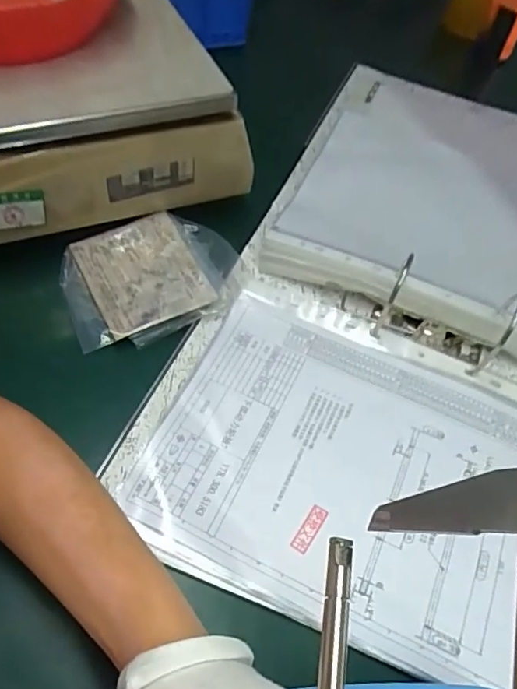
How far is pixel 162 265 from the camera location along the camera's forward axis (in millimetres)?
440

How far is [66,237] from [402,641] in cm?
38.5

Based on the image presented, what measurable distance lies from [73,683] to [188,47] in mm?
454

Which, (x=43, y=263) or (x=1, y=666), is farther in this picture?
(x=43, y=263)

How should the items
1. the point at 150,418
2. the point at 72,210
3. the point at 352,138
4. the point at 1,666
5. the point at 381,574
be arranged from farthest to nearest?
the point at 352,138
the point at 72,210
the point at 150,418
the point at 381,574
the point at 1,666

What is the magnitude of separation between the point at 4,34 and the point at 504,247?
1.404 ft

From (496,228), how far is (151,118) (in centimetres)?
31.8

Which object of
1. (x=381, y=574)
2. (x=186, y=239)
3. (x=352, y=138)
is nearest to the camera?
(x=381, y=574)

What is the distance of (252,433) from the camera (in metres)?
0.369

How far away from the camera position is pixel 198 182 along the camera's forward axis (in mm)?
470

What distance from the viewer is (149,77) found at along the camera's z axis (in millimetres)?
403

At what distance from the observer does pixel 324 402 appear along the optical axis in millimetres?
397

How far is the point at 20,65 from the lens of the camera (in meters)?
0.400

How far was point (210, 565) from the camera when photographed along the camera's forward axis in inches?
11.97

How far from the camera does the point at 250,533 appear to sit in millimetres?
321

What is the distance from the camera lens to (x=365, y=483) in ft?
1.180

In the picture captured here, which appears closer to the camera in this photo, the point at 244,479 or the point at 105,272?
the point at 244,479

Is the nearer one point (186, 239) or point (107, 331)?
point (107, 331)

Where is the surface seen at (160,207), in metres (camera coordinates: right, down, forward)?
(-0.086, -0.114, 0.466)

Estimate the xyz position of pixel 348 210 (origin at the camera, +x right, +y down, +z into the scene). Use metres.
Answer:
(0.074, -0.110, 0.488)

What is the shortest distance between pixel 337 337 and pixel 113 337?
0.581 ft

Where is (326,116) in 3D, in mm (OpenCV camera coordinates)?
(67, -235, 616)

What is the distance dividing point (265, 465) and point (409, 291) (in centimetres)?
18.6
